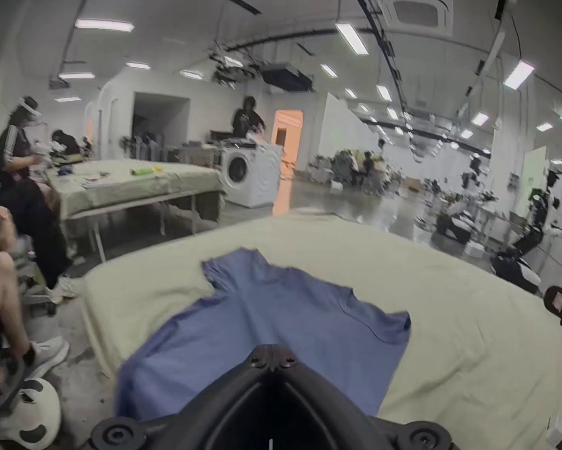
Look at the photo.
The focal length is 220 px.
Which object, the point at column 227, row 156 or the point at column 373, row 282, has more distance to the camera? the point at column 227, row 156
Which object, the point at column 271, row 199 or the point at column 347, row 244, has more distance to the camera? the point at column 271, row 199
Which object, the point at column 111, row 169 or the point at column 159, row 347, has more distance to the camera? the point at column 111, row 169
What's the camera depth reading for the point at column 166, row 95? 5.52 m
